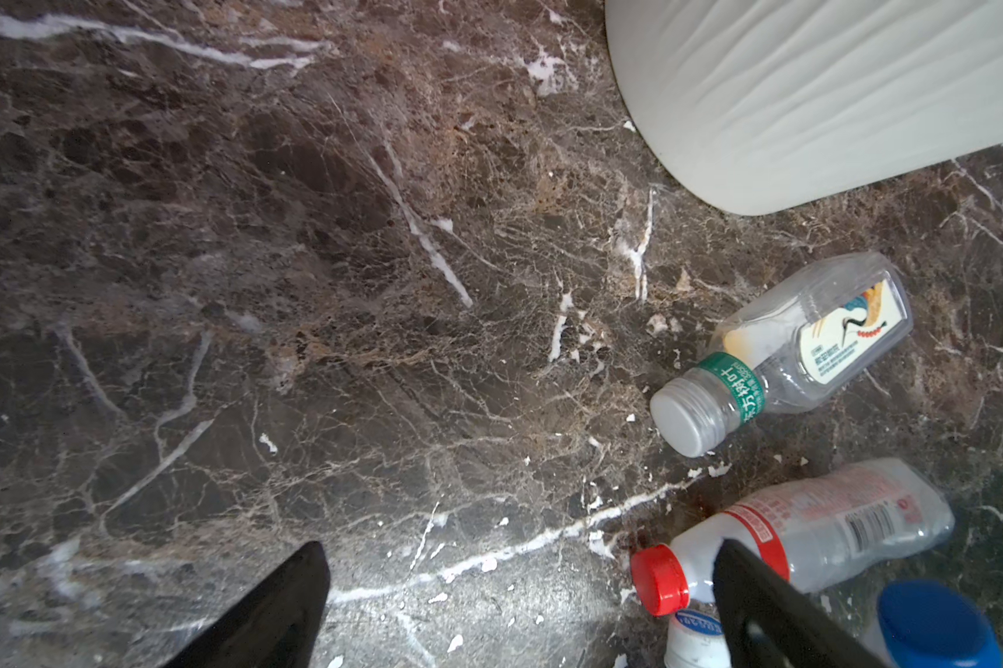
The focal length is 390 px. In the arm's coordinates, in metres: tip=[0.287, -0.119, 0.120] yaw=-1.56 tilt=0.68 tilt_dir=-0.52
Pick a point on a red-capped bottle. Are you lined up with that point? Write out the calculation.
Red-capped bottle: at (817, 532)
Going straight down, the gripper lands at: (429, 472)
Gap right in the picture ≈ 0.216 m
Gap up in the picture ≈ -0.041 m
Picture right, in the arm's axes = (cos(yaw), sin(yaw)) = (cos(-1.56), sin(-1.56)) = (0.011, -1.000)
Picture up, in the arm's axes = (-sin(yaw), cos(yaw)) = (1.000, 0.011)
Move = gap right × picture right + gap up × picture up = 0.216 × (0.011, -1.000) + (-0.041) × (1.000, 0.011) = (-0.039, -0.216) m
Target = tip + move = (0.287, -0.119) + (-0.039, -0.216) = (0.248, -0.335) m
Distance to move = √((-0.039)² + (-0.216)²) = 0.219 m
Lined up (within 0.02 m)? 0.219 ≥ 0.02, so no
